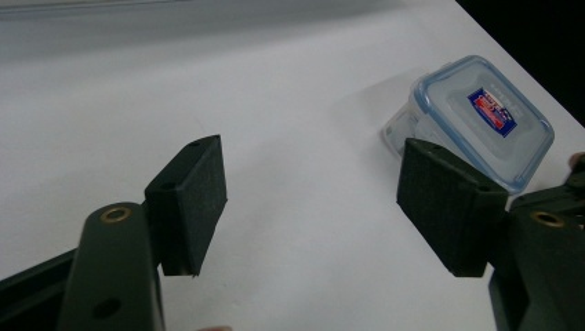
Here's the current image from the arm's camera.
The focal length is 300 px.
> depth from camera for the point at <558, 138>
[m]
I'd estimate 0.358 meters.
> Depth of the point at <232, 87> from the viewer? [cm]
About 19.9 centimeters from the camera.
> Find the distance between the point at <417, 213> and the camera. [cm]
Around 9.8 centimeters.
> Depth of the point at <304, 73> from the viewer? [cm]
Its depth is about 23.4 centimeters.
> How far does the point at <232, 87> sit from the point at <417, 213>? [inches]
It comes to 5.7 inches.
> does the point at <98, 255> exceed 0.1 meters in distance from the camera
nope
